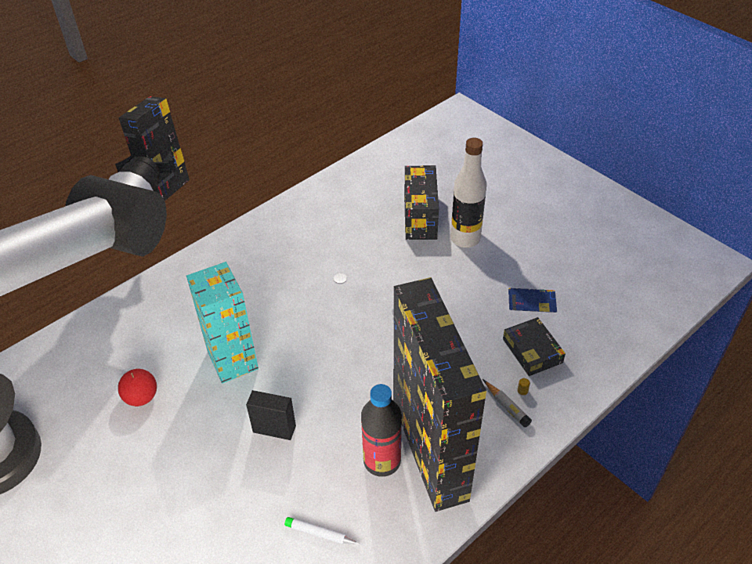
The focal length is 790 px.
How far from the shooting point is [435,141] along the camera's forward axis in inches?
69.85

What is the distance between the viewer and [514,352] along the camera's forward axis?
135.8 cm

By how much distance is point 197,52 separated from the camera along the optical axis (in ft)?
12.46

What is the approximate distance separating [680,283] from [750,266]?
0.15 metres

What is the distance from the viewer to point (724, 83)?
4.473 ft

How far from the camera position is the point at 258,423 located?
1239mm

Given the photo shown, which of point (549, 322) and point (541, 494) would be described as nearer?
point (549, 322)

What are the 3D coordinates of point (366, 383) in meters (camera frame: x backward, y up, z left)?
(-1.328, -0.171, 0.015)

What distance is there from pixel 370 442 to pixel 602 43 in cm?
89.9

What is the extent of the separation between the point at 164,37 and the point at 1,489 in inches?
123.59

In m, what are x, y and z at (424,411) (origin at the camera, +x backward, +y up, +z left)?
(-1.076, -0.177, -0.067)

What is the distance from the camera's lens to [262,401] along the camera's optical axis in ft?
3.97

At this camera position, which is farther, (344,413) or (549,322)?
(549,322)

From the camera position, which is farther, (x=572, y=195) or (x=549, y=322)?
(x=572, y=195)

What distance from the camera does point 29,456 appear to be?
1.21 metres

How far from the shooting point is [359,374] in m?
1.34

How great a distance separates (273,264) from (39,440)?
517 mm
